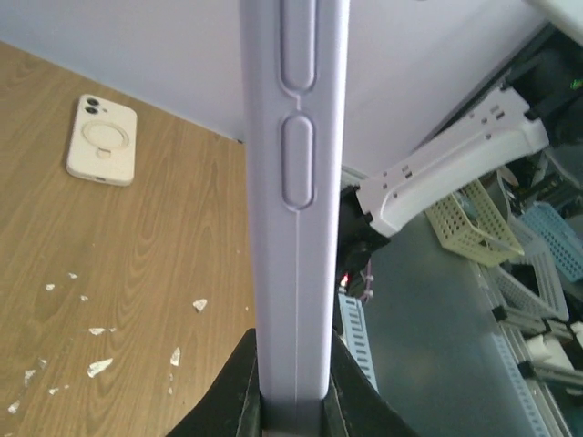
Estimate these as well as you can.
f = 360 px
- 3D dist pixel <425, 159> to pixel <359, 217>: 9.8 centimetres
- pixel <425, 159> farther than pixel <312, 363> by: 34.0 centimetres
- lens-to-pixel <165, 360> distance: 35.4 centimetres
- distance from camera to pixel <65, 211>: 39.4 centimetres
